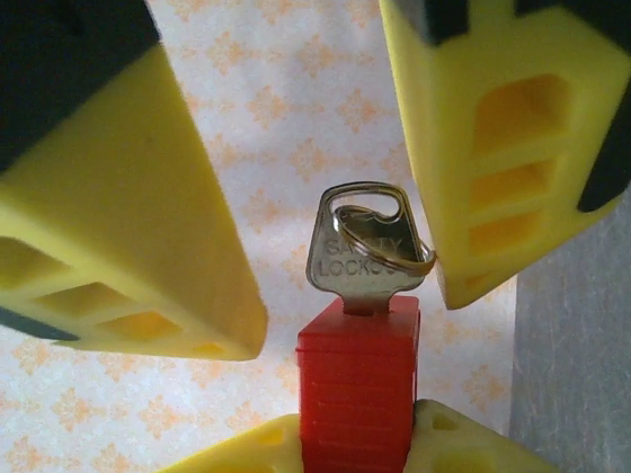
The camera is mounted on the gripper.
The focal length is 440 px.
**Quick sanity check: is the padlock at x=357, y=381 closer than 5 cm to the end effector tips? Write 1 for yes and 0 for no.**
1

